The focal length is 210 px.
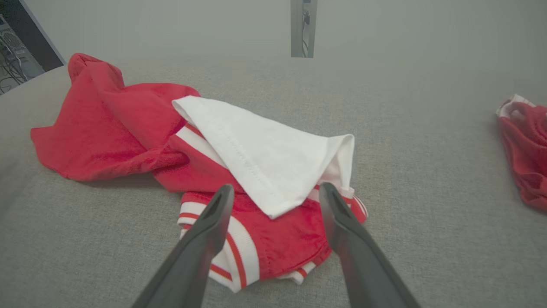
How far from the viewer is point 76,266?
16.2 cm

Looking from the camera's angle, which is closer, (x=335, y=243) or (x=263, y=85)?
(x=335, y=243)

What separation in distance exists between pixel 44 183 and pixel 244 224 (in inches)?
9.57

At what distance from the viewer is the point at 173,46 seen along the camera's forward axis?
76.2 cm

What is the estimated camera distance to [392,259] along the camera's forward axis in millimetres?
147

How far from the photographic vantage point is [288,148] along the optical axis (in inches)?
6.04

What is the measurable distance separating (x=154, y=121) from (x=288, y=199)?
0.474 feet

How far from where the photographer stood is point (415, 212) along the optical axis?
0.552 feet

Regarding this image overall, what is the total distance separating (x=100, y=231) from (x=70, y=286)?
0.147 feet

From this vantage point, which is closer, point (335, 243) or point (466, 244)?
point (335, 243)

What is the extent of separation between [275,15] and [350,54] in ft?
0.808

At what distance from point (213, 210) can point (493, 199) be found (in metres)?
0.229

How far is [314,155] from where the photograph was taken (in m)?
0.150

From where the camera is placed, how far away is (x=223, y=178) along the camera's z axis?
0.151 meters

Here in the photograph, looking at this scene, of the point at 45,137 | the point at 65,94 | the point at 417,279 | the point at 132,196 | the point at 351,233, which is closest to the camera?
the point at 351,233

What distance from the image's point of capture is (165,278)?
56 mm

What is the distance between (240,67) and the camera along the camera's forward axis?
380 millimetres

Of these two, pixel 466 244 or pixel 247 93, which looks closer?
pixel 466 244

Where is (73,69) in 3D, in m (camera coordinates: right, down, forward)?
(-0.255, -0.108, 0.271)

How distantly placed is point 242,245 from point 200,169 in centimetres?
6.9

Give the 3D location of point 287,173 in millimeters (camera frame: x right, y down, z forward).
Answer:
(9, 13, 144)

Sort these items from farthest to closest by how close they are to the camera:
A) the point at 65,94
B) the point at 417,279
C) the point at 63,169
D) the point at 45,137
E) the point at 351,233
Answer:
1. the point at 65,94
2. the point at 45,137
3. the point at 63,169
4. the point at 417,279
5. the point at 351,233

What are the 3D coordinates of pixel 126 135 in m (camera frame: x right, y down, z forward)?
(-0.156, -0.020, 0.227)
